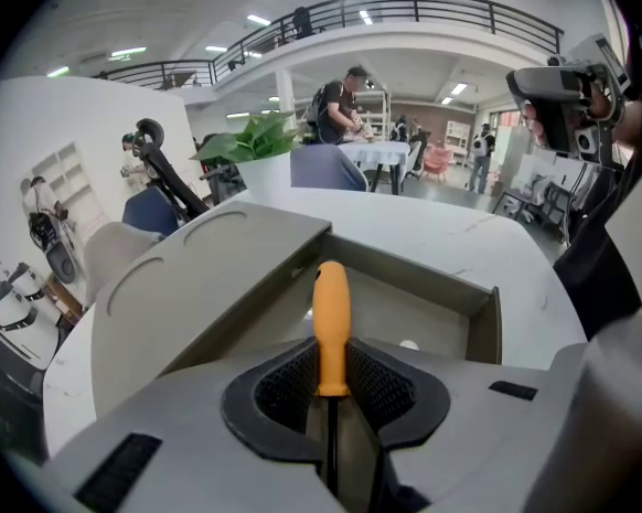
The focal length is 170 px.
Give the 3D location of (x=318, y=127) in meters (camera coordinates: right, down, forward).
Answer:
(-0.042, -1.422, 1.565)

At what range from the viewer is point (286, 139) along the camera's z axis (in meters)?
0.263

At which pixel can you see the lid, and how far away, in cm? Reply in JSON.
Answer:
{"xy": [192, 285], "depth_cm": 11.3}

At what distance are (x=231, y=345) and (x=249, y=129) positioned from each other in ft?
1.006

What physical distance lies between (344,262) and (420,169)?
439.6cm

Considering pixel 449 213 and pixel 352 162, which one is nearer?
pixel 449 213

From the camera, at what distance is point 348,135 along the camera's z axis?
1.603 metres

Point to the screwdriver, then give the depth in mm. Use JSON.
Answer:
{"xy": [331, 318], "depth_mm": 91}

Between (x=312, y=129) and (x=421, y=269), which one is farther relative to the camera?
(x=312, y=129)

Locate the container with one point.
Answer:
[484, 323]

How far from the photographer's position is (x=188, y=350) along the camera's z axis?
7.7cm

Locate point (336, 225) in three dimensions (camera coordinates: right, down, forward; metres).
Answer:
(0.025, -0.048, 0.253)

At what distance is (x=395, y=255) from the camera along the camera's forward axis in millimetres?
129

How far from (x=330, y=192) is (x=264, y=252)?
28.5 centimetres

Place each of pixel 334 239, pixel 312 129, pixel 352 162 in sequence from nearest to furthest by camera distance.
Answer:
pixel 334 239
pixel 352 162
pixel 312 129

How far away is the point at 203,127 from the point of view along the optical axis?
11.638 feet

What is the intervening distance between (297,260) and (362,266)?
62 mm

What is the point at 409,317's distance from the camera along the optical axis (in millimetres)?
120

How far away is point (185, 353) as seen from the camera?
2.98 inches

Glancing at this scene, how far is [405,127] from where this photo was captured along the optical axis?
3.469 metres
